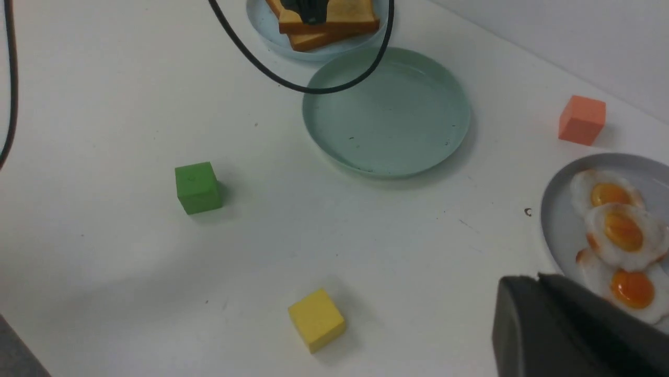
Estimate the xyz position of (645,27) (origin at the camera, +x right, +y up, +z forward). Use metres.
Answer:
(0.310, 0.175, 0.490)

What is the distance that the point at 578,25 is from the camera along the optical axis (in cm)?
53.8

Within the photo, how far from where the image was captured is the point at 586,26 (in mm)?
532

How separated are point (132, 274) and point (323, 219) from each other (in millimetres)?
187

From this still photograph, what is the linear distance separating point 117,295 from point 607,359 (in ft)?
1.435

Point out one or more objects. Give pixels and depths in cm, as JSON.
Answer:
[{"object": "eggs", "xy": [619, 230], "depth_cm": 44.6}, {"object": "yellow cube", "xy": [316, 319], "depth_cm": 39.0}, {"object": "green cube", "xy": [197, 187], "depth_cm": 45.4}]

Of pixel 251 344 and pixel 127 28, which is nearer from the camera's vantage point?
pixel 251 344

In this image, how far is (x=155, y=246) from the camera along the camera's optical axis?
1.509 ft

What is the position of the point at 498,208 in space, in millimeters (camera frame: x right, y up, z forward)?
(158, -12, 486)

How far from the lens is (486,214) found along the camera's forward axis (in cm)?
48.2

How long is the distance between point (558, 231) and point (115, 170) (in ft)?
1.508

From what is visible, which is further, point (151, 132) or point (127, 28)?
point (127, 28)

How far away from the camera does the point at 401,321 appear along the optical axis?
0.424 m

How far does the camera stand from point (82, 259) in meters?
0.452

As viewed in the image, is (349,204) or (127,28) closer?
(349,204)

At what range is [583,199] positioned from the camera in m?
0.482

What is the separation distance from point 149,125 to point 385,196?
27.8 centimetres

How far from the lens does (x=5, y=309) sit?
426mm
